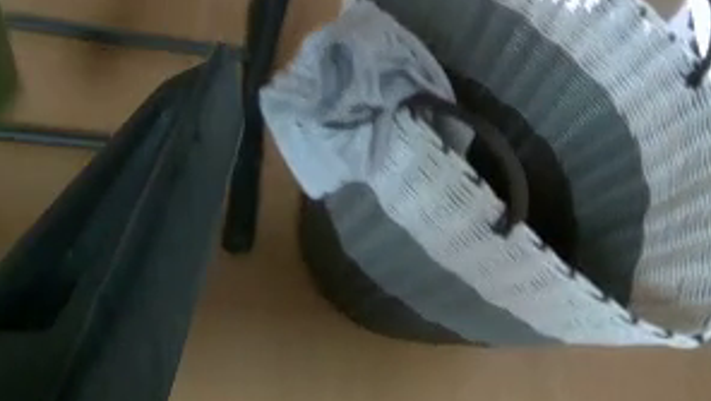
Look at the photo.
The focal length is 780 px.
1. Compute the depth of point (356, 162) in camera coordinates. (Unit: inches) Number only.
25.1
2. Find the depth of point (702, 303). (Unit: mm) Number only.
733
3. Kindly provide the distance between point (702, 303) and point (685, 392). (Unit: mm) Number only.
419
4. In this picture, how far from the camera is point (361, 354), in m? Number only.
0.997
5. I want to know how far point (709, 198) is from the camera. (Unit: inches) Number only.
29.7
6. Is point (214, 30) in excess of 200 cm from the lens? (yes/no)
no
